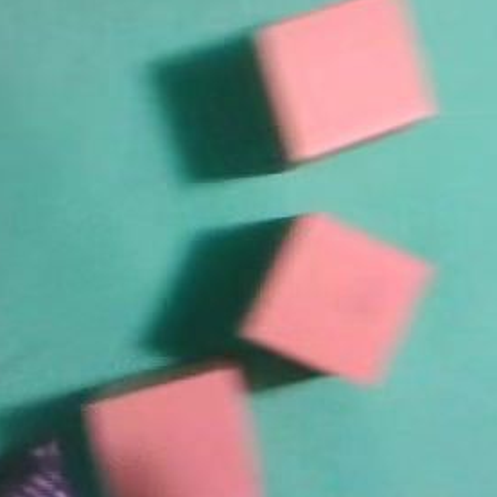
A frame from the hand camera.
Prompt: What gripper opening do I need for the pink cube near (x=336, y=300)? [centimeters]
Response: 3.3 centimeters.

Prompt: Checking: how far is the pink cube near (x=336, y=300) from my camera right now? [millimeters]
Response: 197 millimeters.

